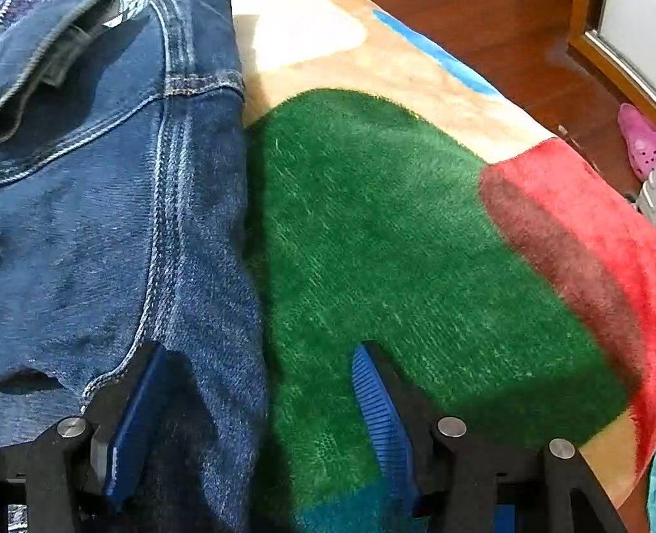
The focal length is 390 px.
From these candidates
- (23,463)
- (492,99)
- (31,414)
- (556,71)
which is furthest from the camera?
(556,71)

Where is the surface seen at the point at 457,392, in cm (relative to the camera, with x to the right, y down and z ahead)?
(3.7, 3.5, 10.2)

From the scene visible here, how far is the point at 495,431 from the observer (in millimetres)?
95

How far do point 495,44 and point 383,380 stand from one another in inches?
44.87

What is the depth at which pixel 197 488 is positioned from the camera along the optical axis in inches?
3.42

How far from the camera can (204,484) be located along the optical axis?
8.8cm

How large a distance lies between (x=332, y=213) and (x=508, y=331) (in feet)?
0.229

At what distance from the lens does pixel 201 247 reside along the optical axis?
11.7 cm

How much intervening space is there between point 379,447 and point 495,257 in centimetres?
6.8

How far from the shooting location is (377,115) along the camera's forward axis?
154 mm

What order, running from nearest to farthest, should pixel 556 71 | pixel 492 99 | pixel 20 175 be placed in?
pixel 20 175
pixel 492 99
pixel 556 71

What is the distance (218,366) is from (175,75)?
0.368ft

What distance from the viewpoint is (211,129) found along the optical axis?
0.434ft

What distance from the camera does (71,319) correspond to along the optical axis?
0.107m

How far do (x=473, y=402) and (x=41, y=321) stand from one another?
0.138 meters

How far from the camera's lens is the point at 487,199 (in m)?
0.131

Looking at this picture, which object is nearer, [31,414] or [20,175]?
[31,414]

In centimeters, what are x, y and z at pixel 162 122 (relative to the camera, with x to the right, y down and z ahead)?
(-5.9, -5.3, 12.8)

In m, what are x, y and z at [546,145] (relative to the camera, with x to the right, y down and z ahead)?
(0.115, -0.059, 0.174)

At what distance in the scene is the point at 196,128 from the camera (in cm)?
12.9

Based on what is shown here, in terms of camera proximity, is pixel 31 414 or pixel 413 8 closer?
pixel 31 414

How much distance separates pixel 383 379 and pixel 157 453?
6.1 cm

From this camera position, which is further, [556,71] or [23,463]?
[556,71]
